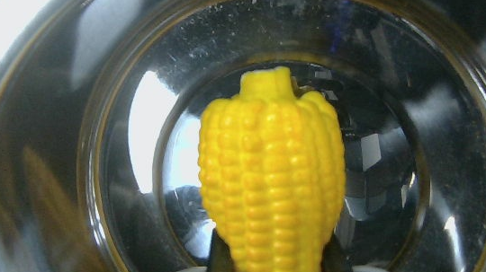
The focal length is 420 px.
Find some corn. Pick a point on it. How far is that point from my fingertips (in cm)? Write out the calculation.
Where the fingertips would meet: pixel (272, 250), depth ≈ 16.0 cm
Corn: pixel (272, 175), depth ≈ 12.9 cm
Ahead = object depth - fingertip depth = 12.9 - 16.0 = -3.1 cm
Right of the fingertips ≈ -0.2 cm
Down from the fingertips ≈ -3.5 cm
Distance = √(ahead² + right² + down²) = √((-3.1)² + (-0.2)² + (-3.5)²) = 4.7 cm
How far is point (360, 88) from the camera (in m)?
0.193
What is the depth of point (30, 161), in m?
0.170
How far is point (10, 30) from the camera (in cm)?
12.8
